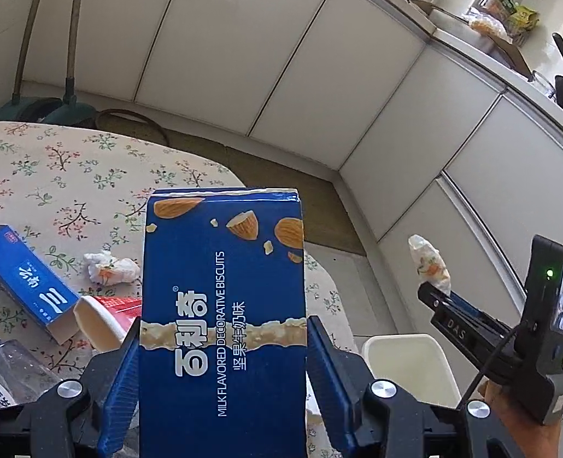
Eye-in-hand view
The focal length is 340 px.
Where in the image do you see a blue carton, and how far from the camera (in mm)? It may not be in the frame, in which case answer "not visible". 24,285, 208 millimetres
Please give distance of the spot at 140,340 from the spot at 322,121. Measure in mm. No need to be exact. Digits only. 1149
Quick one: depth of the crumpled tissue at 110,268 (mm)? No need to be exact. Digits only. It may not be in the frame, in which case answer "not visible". 301
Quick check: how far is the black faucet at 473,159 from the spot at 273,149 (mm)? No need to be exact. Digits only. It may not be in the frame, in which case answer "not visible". not visible
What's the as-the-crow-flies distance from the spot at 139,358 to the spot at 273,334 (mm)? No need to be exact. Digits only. 42
